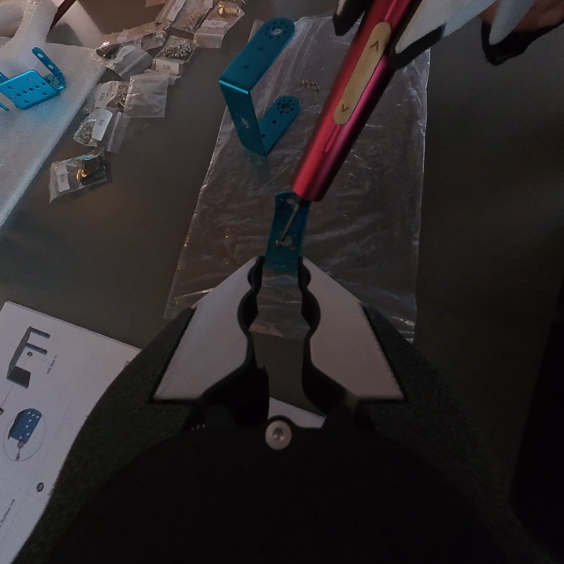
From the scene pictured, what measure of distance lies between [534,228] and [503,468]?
0.149 m

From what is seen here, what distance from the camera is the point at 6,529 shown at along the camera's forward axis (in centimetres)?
15.2

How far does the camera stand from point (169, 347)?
76 mm

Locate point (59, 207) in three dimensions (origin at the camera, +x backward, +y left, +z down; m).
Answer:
(-0.221, 0.208, -0.070)

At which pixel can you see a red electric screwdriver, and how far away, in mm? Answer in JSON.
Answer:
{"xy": [345, 100], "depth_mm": 94}

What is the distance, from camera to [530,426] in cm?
13.2

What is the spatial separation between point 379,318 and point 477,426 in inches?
4.42

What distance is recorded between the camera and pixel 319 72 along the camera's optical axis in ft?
0.723

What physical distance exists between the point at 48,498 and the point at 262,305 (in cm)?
18.7

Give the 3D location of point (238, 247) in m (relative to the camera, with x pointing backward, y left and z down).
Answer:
(-0.185, 0.034, -0.027)

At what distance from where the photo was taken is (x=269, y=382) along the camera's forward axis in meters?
0.157

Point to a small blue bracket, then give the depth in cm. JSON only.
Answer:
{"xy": [287, 232], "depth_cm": 14.5}

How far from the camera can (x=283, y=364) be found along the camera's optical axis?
159 millimetres

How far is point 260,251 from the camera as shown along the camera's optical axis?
182mm

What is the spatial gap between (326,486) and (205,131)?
10.36 inches

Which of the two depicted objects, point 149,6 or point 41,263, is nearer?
point 41,263

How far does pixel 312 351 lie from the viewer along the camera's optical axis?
0.076m

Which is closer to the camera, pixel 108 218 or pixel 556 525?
pixel 556 525

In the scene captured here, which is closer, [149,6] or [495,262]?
[495,262]

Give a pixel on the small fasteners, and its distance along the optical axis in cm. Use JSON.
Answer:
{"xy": [310, 85], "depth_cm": 21.8}
